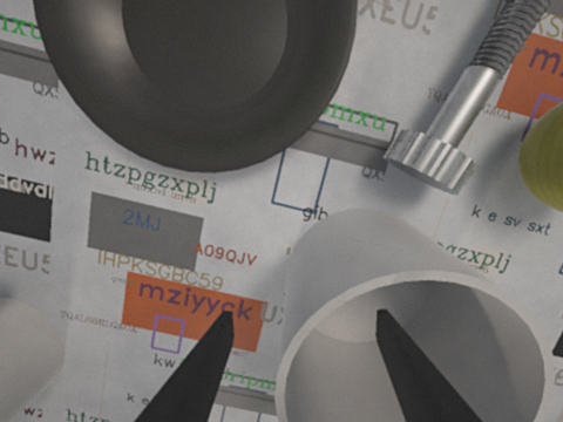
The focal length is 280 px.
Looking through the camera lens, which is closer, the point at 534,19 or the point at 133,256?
the point at 534,19

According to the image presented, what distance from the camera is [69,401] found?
0.199 m

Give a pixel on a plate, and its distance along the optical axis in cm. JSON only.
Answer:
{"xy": [199, 73], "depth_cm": 14.2}

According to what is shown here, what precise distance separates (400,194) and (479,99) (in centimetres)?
5.7

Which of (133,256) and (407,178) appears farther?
(133,256)

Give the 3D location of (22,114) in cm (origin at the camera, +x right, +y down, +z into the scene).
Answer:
(-13.5, -5.1, 15.7)

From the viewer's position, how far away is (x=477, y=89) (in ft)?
0.371

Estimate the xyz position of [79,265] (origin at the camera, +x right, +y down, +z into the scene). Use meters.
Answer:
(-0.119, 0.033, 0.175)

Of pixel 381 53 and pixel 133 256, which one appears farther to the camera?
pixel 133 256

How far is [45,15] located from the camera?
13.0cm

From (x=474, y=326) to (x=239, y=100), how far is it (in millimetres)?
153

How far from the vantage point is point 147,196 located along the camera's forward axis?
0.162 meters

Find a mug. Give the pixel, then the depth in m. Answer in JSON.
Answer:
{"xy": [431, 312], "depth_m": 0.152}

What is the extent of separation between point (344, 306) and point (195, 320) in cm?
9.3

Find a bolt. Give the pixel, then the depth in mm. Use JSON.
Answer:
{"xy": [466, 103], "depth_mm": 115}

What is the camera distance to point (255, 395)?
189mm

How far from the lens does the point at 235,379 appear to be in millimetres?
187

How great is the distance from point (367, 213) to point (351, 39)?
0.082m

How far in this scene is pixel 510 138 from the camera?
141 mm

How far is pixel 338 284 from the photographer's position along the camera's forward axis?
0.278 ft
